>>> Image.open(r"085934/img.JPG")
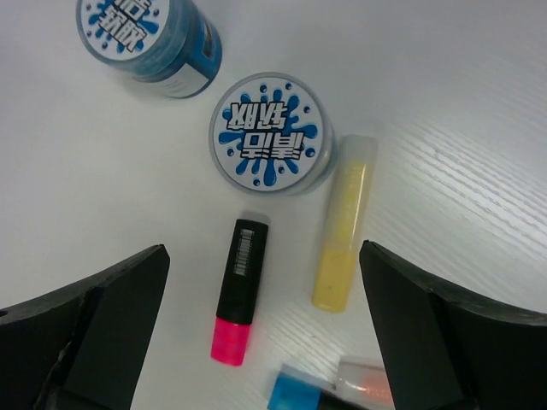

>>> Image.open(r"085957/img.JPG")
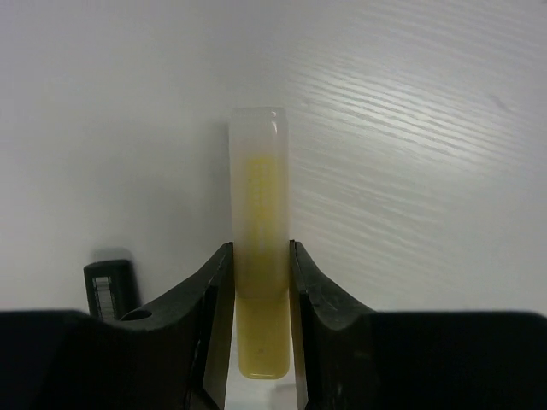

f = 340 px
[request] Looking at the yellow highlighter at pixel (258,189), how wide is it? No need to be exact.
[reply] 0.02 m
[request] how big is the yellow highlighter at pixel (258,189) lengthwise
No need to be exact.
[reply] 0.12 m
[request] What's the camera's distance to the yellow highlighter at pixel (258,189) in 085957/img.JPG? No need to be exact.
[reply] 0.14 m
